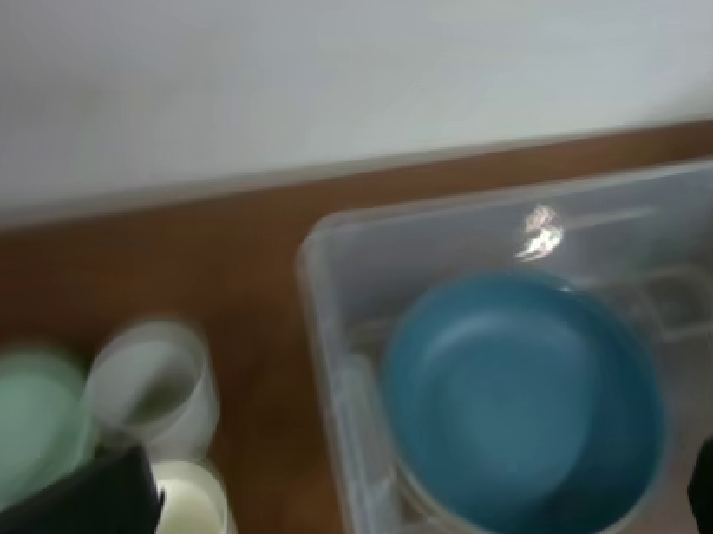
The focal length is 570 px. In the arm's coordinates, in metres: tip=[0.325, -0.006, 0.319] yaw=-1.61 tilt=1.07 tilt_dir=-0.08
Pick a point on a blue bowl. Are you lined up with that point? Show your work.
Blue bowl: at (523, 390)
Spot straight below the gripper: below the image
Gap right in the image ≈ 0.095 m
Gap up in the image ≈ 0.149 m
Image right, in the arm's axes = (cos(yaw), sin(yaw)) = (cos(-1.61), sin(-1.61)) = (-0.039, -0.999)
Image up, in the arm's axes = (-sin(yaw), cos(yaw)) = (0.999, -0.039)
Move = gap right × image right + gap up × image up = 0.095 × (-0.039, -0.999) + 0.149 × (0.999, -0.039) = (0.145, -0.101) m
New position = tip + move = (0.325, -0.006) + (0.145, -0.101) = (0.470, -0.107) m
Length of the move = √(0.145² + (-0.101)²) = 0.177 m
Lined up (within 0.02 m)? 0.177 ≥ 0.02, so no
